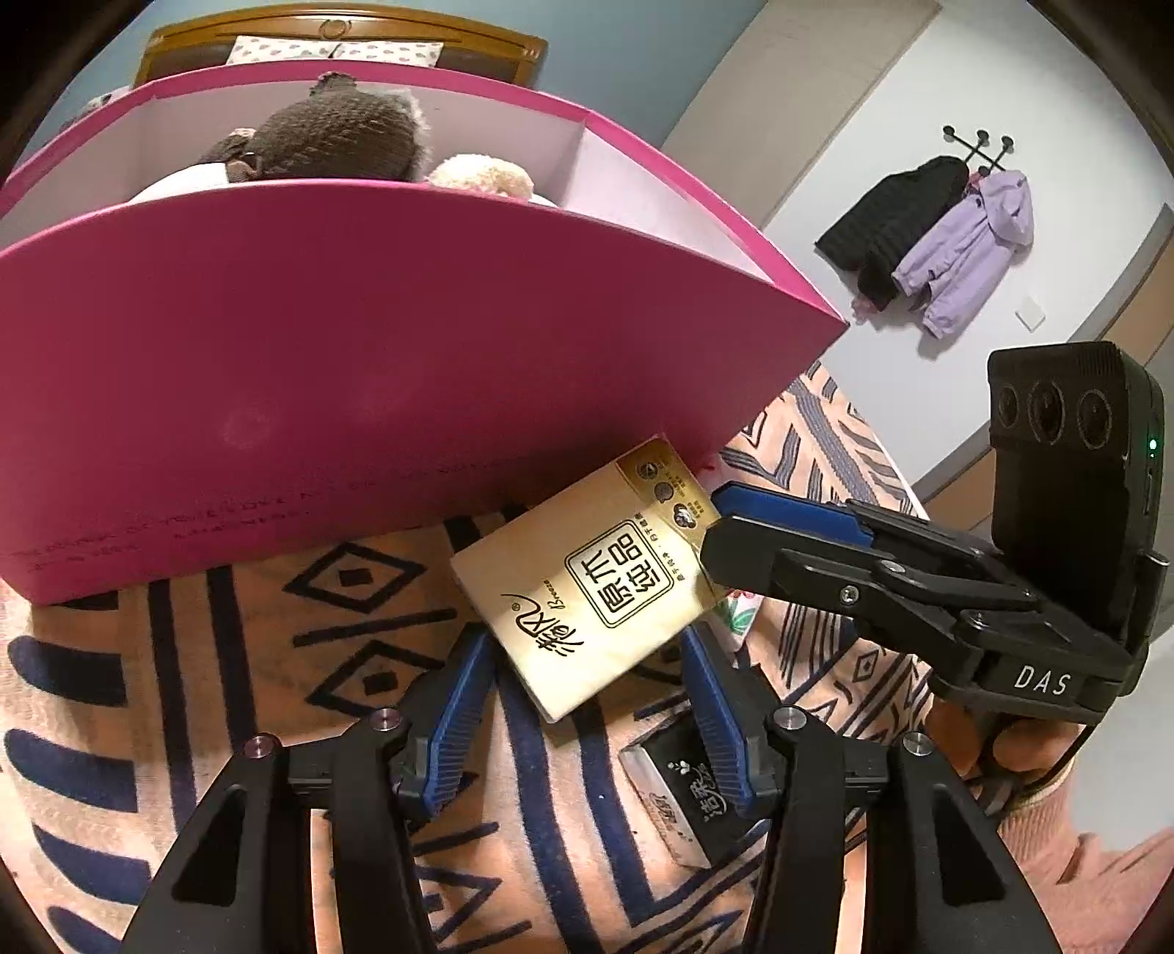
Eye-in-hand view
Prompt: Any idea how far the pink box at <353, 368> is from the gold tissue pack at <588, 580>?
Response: 3.0 inches

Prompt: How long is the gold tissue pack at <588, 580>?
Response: 2.7 inches

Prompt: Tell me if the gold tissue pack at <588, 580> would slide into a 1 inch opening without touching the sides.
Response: nope

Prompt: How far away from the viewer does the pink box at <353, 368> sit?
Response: 2.8 inches

